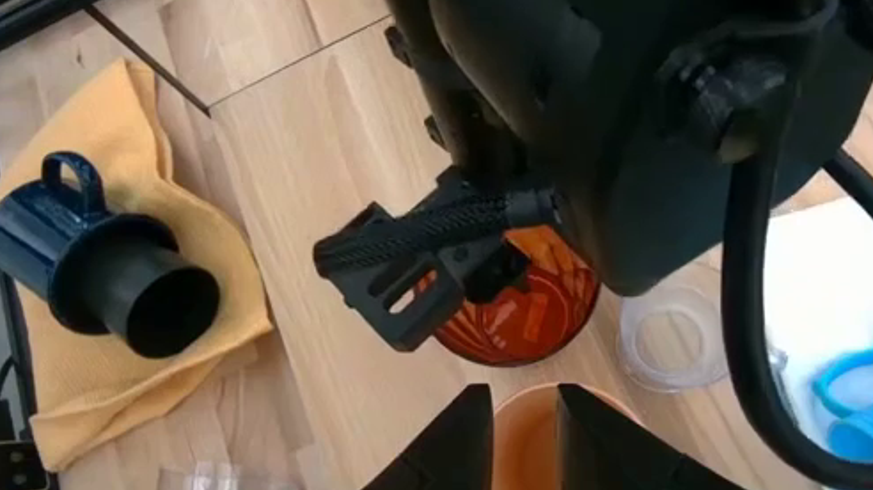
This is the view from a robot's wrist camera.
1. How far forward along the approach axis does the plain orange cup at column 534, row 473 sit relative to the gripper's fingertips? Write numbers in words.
four inches
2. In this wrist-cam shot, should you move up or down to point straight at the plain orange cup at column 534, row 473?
down
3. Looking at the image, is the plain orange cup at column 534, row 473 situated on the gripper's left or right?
right
